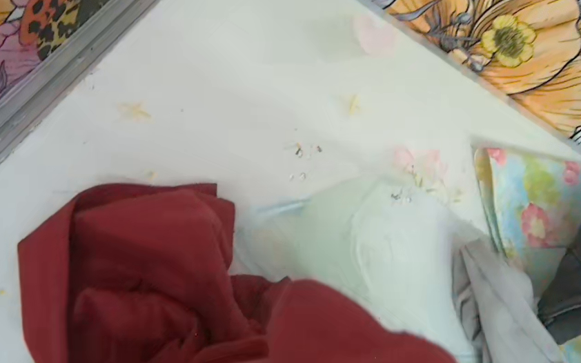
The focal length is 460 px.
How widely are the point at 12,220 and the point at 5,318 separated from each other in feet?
0.194

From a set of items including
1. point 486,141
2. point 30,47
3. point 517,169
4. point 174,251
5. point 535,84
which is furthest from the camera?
point 535,84

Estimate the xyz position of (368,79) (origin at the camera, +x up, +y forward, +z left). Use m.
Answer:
(0.100, 0.467, -0.081)

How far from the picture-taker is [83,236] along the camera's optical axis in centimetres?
30.0

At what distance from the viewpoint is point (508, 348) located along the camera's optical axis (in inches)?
13.93

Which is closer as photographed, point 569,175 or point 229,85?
point 229,85

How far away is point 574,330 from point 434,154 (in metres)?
0.184

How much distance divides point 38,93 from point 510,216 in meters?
0.434

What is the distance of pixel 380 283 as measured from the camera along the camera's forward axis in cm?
39.0

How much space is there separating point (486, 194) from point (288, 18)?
26.0 centimetres

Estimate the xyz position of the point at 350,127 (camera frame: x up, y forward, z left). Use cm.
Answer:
(5.0, 43.8, -5.8)

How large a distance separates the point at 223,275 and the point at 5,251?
0.493ft

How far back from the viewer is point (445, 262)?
41.4cm

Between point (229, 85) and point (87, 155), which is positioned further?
point (229, 85)

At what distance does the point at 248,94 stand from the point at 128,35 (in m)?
0.114

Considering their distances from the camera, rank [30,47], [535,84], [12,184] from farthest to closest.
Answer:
1. [535,84]
2. [30,47]
3. [12,184]

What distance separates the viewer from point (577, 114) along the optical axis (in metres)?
0.520

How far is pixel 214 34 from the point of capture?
0.432 meters

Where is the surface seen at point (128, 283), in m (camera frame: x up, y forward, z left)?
(-0.056, 0.299, 0.098)

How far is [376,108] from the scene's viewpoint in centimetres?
45.7

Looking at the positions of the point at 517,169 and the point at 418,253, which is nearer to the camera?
the point at 418,253

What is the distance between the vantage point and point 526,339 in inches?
13.80

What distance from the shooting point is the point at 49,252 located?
0.973 ft
